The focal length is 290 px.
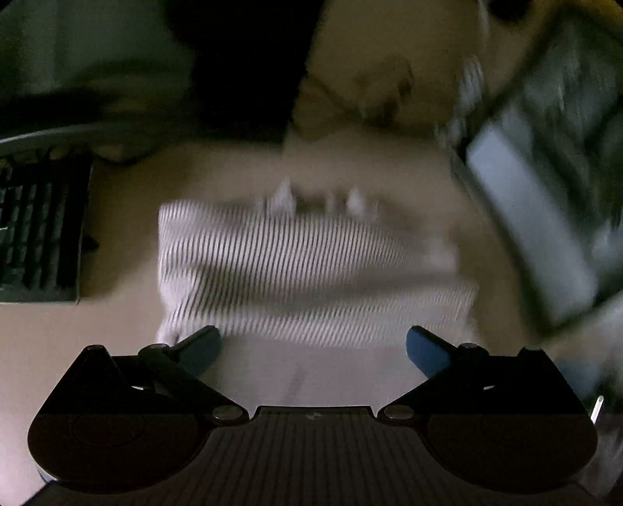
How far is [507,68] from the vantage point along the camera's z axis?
34.1 cm

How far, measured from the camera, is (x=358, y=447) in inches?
1.90

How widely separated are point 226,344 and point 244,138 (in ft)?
0.720

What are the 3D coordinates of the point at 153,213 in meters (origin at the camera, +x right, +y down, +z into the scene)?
(-0.129, -0.038, 0.213)

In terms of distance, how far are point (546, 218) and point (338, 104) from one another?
349mm

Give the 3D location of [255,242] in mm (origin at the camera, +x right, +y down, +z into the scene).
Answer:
(-37, -11, 193)

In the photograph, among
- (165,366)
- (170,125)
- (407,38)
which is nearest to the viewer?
(165,366)

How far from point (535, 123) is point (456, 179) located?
0.552ft

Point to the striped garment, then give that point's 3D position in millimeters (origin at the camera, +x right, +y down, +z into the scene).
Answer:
(312, 273), at (2, 10, 207)

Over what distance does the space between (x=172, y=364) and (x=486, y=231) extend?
0.396 m

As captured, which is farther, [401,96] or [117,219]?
[401,96]

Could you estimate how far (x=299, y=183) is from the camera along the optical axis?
28.0 centimetres

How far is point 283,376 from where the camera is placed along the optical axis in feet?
0.570

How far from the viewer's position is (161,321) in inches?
6.80

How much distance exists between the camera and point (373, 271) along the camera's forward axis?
0.757 ft

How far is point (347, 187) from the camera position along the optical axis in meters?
0.298

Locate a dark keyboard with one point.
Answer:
[39, 234]

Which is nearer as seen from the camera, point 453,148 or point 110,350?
point 110,350

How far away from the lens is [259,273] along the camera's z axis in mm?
193
